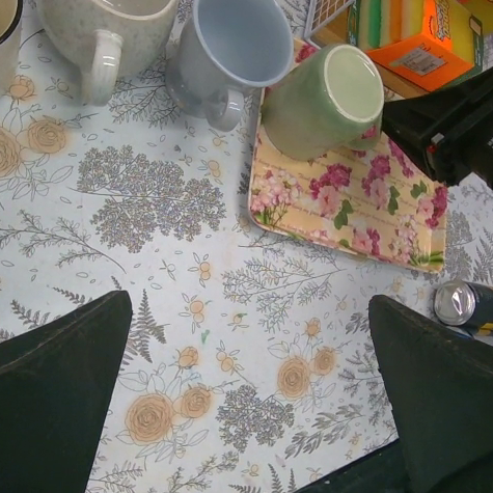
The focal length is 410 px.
Input: Suppose the cream mug at [111, 38] gets carried past the green mug at [326, 106] to its far side. Would it go left or right across the image?
A) left
B) right
Output: B
Input: To shove the cream mug at [111, 38] toward the middle of the image, which side of it do you press on, right or left?
A) right
B) left
Output: B
